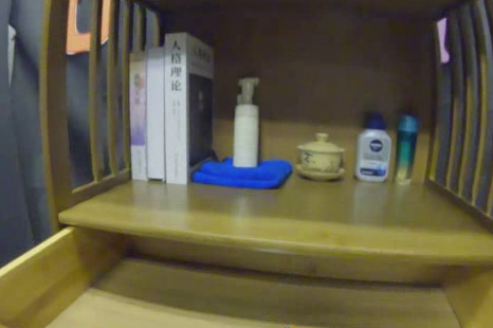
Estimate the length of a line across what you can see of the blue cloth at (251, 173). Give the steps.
Actual size ≈ 15.1 cm
Edge pixels: (194, 173), (289, 174)
Size in pixels = √((289 − 194)² + (174 − 173)²) = 95 px
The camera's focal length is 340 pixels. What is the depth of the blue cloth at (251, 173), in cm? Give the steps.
Distance from the camera = focal length × actual size ÷ size in pixels = 340 × 15.1 ÷ 95 = 54.0 cm
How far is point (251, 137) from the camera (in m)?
0.59
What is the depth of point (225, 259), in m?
0.48
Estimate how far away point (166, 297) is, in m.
0.41
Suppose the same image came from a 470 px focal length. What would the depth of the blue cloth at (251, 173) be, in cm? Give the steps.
Distance from the camera = focal length × actual size ÷ size in pixels = 470 × 15.1 ÷ 95 = 74.7 cm
